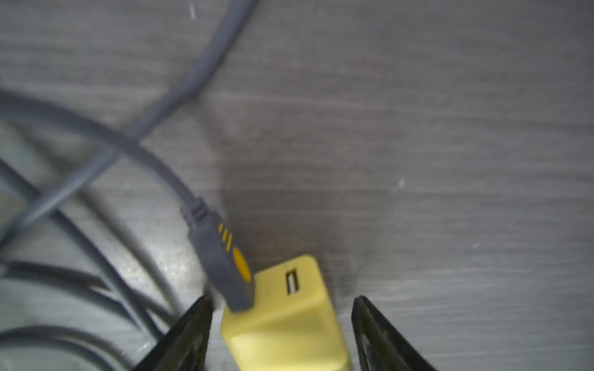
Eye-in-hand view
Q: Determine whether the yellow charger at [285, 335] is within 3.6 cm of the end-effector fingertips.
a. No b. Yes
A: b
